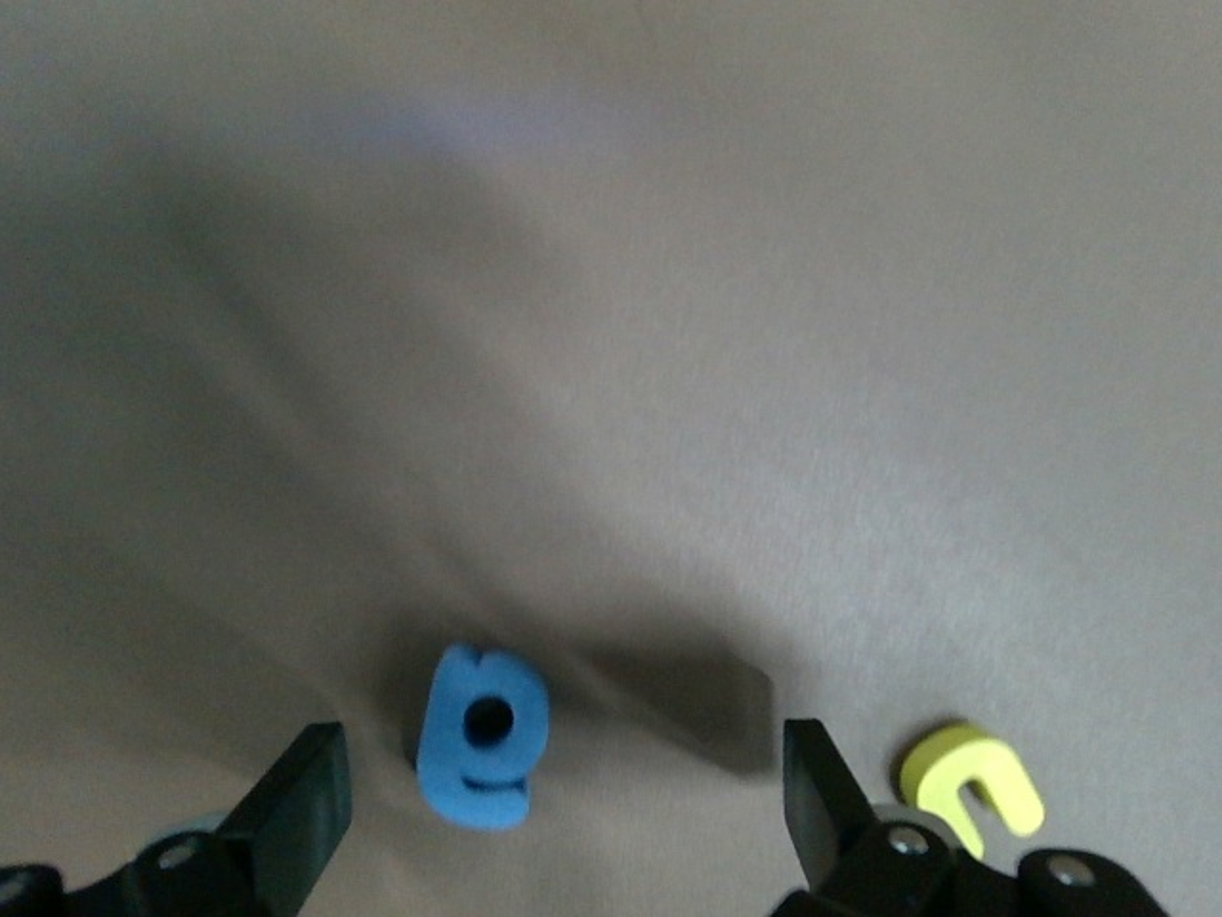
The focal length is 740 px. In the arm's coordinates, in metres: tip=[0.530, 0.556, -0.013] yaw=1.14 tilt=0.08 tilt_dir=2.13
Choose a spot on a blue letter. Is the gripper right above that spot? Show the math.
Blue letter: at (482, 734)
Going straight down, the gripper lands at: (566, 730)
Gap right in the picture ~ -0.017 m
Gap up in the picture ~ 0.006 m
Picture right, in the arm's axes = (cos(yaw), sin(yaw)) = (cos(1.14), sin(1.14)) = (0.418, 0.909)
Picture up, in the arm's axes = (-sin(yaw), cos(yaw)) = (-0.909, 0.418)
Move = gap right * picture right + gap up * picture up = -0.017 * (0.418, 0.909) + 0.006 * (-0.909, 0.418) = (-0.013, -0.013) m
Target = tip + move = (0.530, 0.556) + (-0.013, -0.013) = (0.517, 0.543) m
Distance to move = sqrt((-0.013)**2 + (-0.013)**2) = 0.018 m
Lined up (within 0.02 m)? 0.018 < 0.02, so yes
